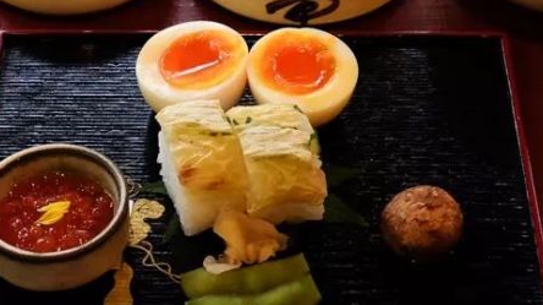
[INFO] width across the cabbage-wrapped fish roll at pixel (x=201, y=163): 3.0 cm
